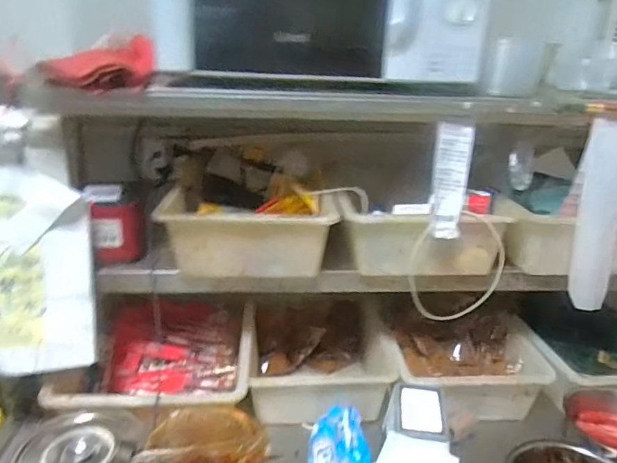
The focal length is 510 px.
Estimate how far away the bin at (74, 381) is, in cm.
98.2
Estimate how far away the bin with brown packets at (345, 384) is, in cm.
104.8
